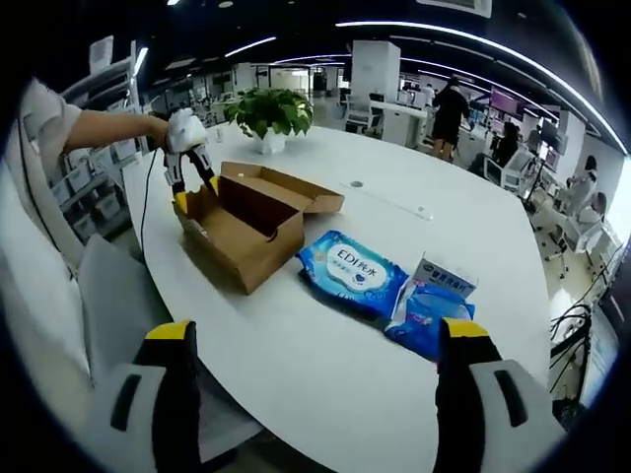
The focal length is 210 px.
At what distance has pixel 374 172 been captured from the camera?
70.1cm

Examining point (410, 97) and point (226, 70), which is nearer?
point (410, 97)

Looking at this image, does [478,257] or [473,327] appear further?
[478,257]

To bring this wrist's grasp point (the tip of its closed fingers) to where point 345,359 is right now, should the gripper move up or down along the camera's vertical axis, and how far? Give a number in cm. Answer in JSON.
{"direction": "down", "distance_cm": 12.5}

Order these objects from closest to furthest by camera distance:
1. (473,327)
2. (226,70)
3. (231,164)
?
(473,327) < (231,164) < (226,70)

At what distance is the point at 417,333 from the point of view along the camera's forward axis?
247mm

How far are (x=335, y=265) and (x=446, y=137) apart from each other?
8.985 feet

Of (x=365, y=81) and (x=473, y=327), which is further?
(x=365, y=81)

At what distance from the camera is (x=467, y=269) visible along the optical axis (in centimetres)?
36.6

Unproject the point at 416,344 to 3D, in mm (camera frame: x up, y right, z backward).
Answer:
(-164, 147, -248)

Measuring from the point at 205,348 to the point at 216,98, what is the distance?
24.092 feet

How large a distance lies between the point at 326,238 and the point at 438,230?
30.5 centimetres

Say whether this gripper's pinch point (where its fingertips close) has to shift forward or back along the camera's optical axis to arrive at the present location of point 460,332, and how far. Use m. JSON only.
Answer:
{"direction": "back", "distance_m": 0.051}

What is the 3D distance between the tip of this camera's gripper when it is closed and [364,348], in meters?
0.189

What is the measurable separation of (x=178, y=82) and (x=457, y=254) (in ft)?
24.969

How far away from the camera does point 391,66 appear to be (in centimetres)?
392.3

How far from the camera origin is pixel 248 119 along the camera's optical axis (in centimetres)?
70.9

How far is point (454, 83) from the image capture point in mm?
1622

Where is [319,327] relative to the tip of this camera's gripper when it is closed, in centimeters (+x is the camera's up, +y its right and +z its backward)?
(-9.0, -0.6, -16.7)

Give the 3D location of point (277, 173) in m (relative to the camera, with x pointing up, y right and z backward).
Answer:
(0.174, -0.114, -0.586)

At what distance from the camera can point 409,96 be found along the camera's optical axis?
4.194m

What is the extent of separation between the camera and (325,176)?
672 millimetres

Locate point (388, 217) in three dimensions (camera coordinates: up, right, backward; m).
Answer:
(0.040, 0.184, -0.505)

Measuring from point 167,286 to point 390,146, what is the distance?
3.600 ft

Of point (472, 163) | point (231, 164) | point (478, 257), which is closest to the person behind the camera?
point (478, 257)

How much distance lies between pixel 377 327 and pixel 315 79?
6754 mm

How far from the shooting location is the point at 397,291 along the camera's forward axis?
0.301m
